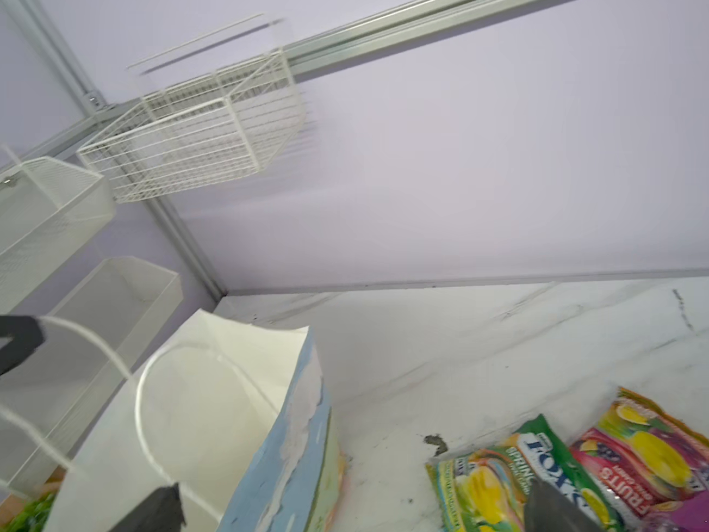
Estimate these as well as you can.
> Suppose someone rolled the green-yellow packet @ x=483, y=502 directly at the orange-pink packet @ x=651, y=462. Would it head toward the left or right of the photo?
right
> Which side edge of the image does the orange-pink packet @ x=651, y=462 manage to be nearer to than the green-yellow packet @ x=483, y=502, right or left?
right
